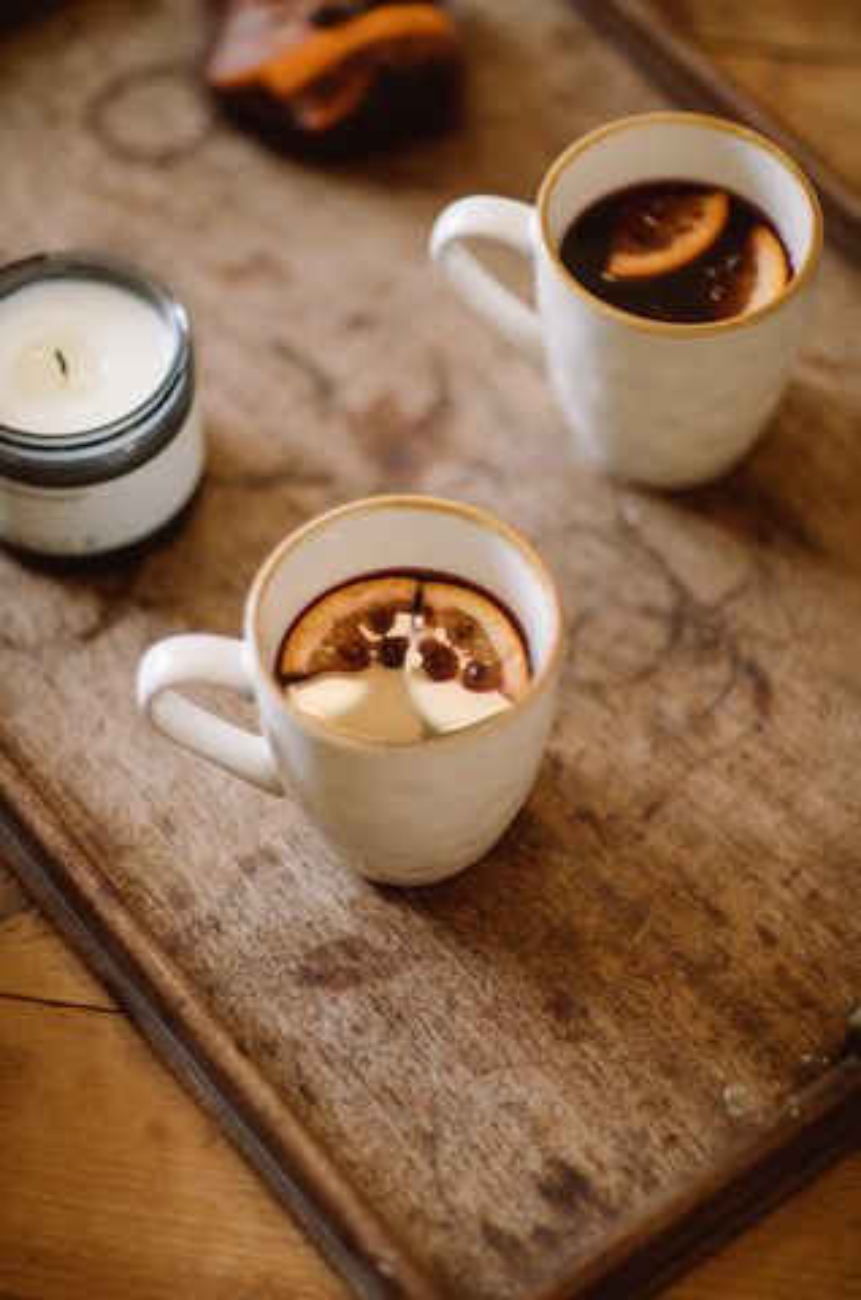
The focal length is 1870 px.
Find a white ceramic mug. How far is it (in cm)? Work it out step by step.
Pixel: (356, 773)
Opposite edges: (150, 648), (545, 740)
Size in pixels = √((545 - 150)² + (740 - 648)²) = 406 px
Real size ≈ 11.2 cm
Depth = focal length · real size / size in pixels = 1870 · 11.2 / 406 = 51.6 cm
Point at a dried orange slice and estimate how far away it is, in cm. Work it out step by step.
Pixel: (402, 659)
Opposite edges: (277, 664), (526, 656)
Size in pixels = √((526 - 277)² + (664 - 656)²) = 249 px
Real size ≈ 7.1 cm
Depth = focal length · real size / size in pixels = 1870 · 7.1 / 249 = 53.3 cm
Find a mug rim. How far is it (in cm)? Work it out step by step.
Pixel: (437, 510)
Opposite edges: (245, 616), (564, 621)
Size in pixels = √((564 - 245)² + (621 - 616)²) = 319 px
Real size ≈ 8.4 cm
Depth = focal length · real size / size in pixels = 1870 · 8.4 / 319 = 49.2 cm
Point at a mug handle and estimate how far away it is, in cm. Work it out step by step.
Pixel: (477, 277)
Opposite edges: (464, 199), (540, 369)
Size in pixels = √((540 - 464)² + (369 - 199)²) = 186 px
Real size ≈ 6.3 cm
Depth = focal length · real size / size in pixels = 1870 · 6.3 / 186 = 63.3 cm
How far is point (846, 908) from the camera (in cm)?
55.6
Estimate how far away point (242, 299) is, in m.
0.68
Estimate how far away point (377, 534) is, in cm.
53.6
